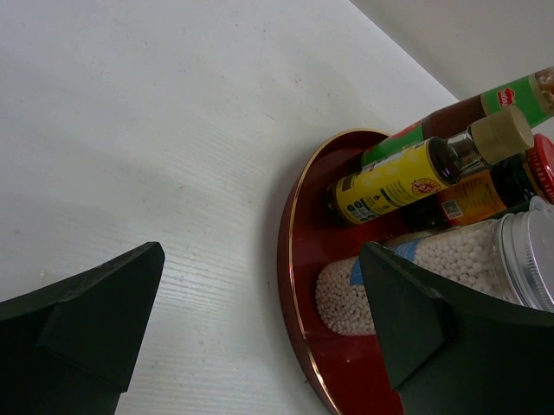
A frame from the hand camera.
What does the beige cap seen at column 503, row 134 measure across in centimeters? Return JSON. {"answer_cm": 3.3}
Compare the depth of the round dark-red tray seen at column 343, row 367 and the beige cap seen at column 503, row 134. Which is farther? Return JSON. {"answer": "round dark-red tray"}
